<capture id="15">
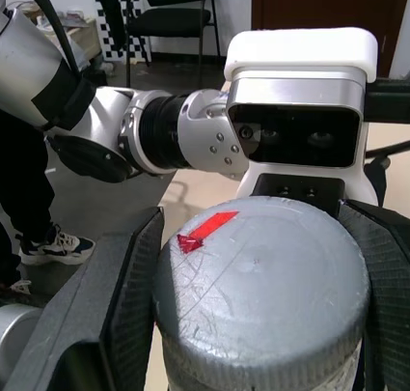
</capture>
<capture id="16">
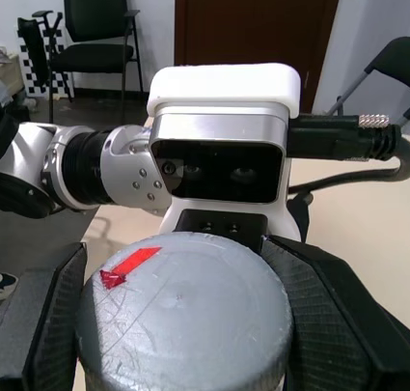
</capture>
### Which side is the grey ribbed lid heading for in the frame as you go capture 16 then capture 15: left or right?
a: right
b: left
a

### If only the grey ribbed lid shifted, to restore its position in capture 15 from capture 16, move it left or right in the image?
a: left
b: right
b

